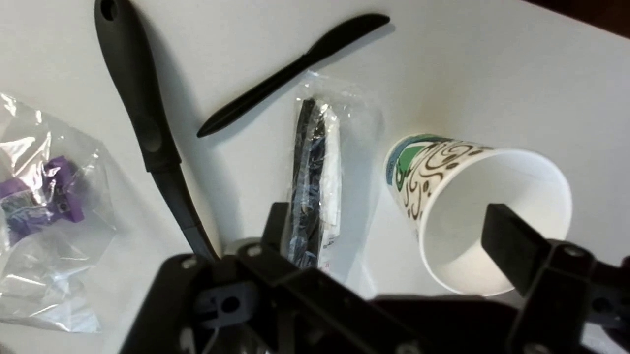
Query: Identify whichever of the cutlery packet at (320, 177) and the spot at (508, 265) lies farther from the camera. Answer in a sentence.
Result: In this photo, of the cutlery packet at (320, 177) and the spot at (508, 265), the more distant one is the cutlery packet at (320, 177).
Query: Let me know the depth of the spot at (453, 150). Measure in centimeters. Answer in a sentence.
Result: The spot at (453, 150) is at a depth of 22 cm.
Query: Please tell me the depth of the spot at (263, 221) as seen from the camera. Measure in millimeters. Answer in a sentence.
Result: The spot at (263, 221) appears at a camera distance of 306 mm.
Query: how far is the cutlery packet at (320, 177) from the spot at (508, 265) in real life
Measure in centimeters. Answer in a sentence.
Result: The vector from the spot at (508, 265) to the cutlery packet at (320, 177) has a length of 15 cm.
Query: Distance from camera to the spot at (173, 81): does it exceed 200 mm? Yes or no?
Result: yes
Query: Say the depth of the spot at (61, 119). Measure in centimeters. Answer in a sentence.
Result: Along the camera's viewing axis, the spot at (61, 119) is 26 cm out.
